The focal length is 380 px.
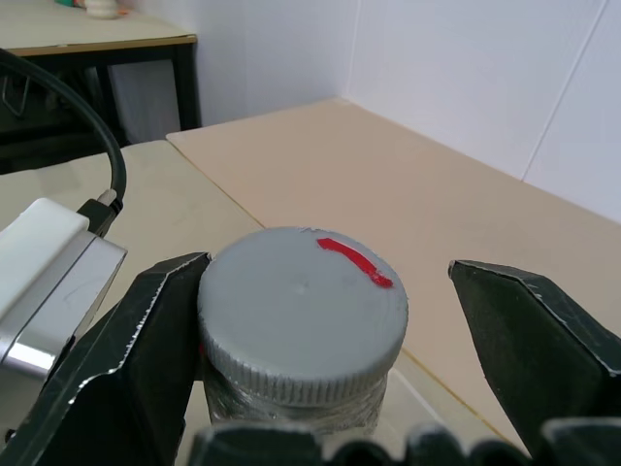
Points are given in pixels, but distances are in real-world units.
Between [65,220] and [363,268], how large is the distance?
0.078m

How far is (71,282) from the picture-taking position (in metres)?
0.094

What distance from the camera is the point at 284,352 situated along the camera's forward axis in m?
0.069

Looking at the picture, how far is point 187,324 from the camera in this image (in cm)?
7.2

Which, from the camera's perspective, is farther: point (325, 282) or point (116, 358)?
point (325, 282)

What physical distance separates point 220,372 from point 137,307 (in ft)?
0.066

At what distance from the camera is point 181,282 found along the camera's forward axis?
72 mm

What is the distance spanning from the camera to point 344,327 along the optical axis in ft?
0.241

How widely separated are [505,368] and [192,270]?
0.218 ft

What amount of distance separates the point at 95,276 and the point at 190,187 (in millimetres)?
418

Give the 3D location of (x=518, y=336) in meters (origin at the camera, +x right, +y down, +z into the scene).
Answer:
(0.041, 0.020, 0.073)

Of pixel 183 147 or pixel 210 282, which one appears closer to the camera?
pixel 210 282

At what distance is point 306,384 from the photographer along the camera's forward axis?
65 mm

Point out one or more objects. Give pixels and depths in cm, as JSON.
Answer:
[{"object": "grey lid", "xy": [302, 316], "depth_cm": 7.5}]

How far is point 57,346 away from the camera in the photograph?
86mm

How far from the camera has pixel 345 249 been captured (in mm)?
89

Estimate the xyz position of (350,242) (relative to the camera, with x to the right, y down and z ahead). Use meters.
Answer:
(0.011, 0.002, 0.091)

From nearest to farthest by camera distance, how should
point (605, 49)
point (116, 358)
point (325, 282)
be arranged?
point (116, 358), point (325, 282), point (605, 49)
